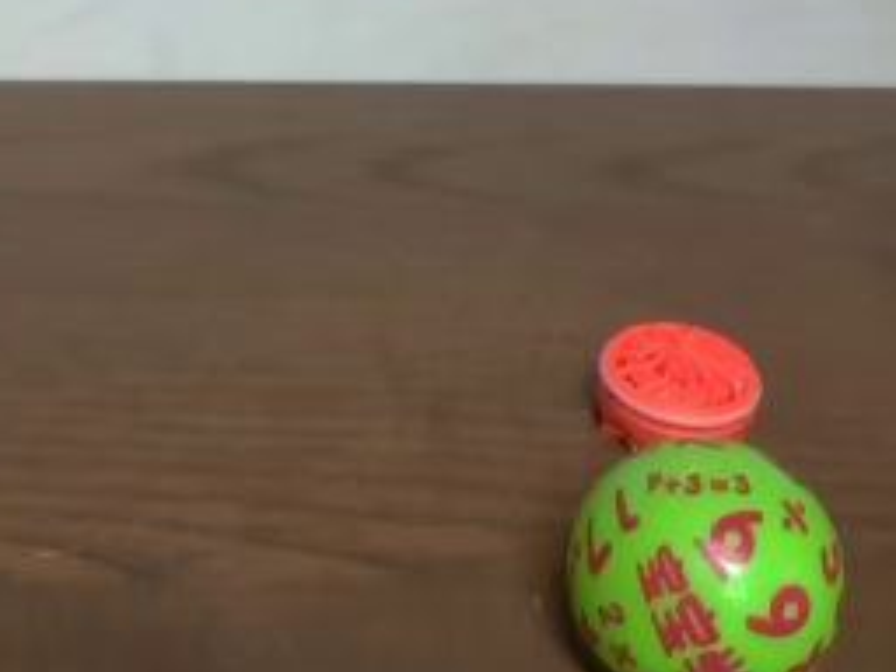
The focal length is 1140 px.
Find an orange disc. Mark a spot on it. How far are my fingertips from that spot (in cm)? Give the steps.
Where the fingertips would meet: pixel (355, 656), depth ≈ 9.5 cm
Orange disc: pixel (680, 376), depth ≈ 36.7 cm
Forward = object depth − fingertip depth = 36.7 − 9.5 = 27.2 cm
Right of the fingertips ≈ 10.2 cm
Down from the fingertips ≈ 0.6 cm
Distance = √(forward² + right² + down²) = √(27.2² + 10.2² + 0.6²) = 29.1 cm
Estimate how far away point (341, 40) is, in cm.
60.7
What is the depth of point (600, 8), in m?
0.603
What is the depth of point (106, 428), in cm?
37.7
